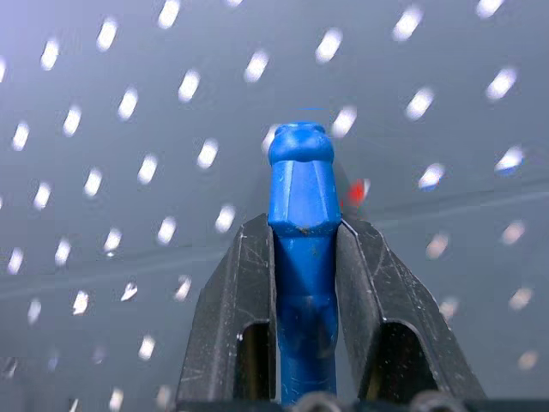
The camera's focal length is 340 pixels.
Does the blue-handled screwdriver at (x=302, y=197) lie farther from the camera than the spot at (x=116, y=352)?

no

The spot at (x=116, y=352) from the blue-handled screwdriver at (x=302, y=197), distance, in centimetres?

12.1 cm

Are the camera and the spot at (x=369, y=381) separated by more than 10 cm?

no

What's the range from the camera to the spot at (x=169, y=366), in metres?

0.148 m

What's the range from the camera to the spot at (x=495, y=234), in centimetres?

12.0 cm

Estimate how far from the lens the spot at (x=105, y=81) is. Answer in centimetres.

13.0 cm

